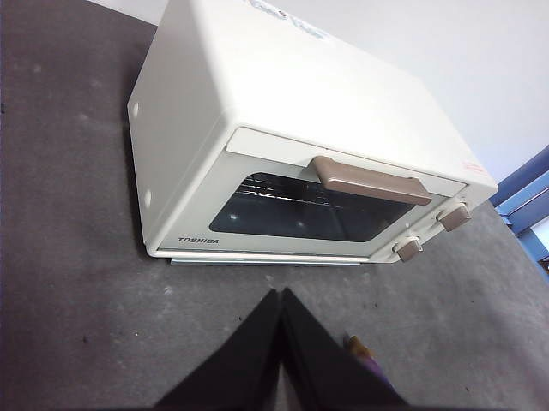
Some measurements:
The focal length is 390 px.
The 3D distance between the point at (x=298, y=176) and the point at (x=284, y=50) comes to 120mm.
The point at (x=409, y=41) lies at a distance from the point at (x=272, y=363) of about 847mm.
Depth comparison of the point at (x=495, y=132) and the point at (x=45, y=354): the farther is the point at (x=495, y=132).
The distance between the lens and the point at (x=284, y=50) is 351mm.
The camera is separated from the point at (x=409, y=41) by 808mm.
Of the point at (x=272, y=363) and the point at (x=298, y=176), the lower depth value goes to the point at (x=272, y=363).
